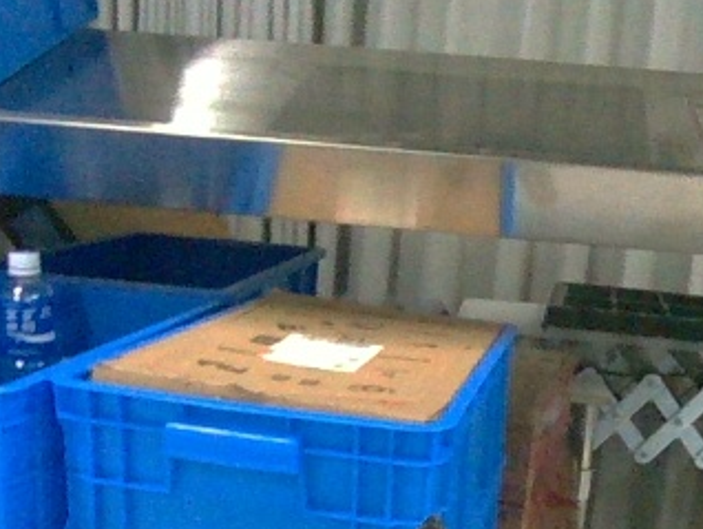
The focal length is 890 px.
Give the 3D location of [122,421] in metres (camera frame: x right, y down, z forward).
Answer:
(-0.171, 0.121, 0.701)

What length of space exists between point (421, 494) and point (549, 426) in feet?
1.718

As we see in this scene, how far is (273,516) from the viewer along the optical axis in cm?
67.5

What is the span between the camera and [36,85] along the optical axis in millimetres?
1100

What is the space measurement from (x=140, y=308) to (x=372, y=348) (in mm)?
330

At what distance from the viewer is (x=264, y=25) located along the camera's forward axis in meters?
2.039

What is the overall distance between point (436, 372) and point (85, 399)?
11.65 inches

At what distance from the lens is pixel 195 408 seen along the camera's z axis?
67.9cm

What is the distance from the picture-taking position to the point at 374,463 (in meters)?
0.646

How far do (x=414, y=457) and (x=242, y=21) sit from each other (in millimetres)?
1576

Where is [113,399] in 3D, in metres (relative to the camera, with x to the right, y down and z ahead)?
(-0.176, 0.104, 0.700)

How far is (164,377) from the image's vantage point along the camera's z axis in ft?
2.391

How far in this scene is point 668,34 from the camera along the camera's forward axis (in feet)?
6.387

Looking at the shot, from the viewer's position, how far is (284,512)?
0.672 meters

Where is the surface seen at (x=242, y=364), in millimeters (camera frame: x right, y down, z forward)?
(-96, 91, 820)

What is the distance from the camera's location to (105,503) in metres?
0.718

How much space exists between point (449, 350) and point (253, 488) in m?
0.289
